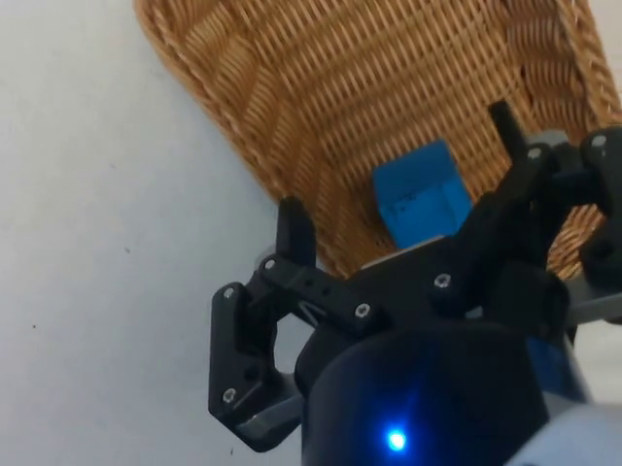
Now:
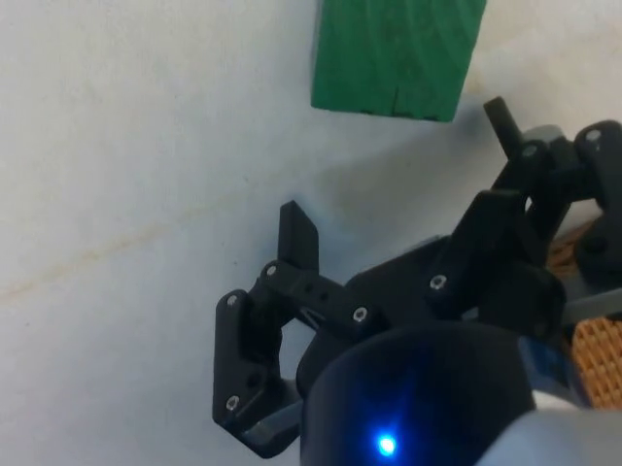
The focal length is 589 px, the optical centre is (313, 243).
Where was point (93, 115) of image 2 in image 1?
out of view
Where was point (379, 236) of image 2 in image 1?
out of view
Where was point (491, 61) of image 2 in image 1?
out of view
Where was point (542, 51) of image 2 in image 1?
out of view
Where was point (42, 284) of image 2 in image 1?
out of view
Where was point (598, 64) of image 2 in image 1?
out of view
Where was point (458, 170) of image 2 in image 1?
out of view
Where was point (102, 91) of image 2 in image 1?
out of view
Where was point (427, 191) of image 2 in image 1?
out of view
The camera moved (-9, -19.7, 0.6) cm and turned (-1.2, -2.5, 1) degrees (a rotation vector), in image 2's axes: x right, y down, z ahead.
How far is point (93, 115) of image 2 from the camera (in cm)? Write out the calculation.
In image 1: out of view, so can't triangulate
Estimated depth: about 24.9 cm
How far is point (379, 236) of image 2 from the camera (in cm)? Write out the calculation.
In image 1: out of view, so can't triangulate
Estimated depth: about 28.7 cm
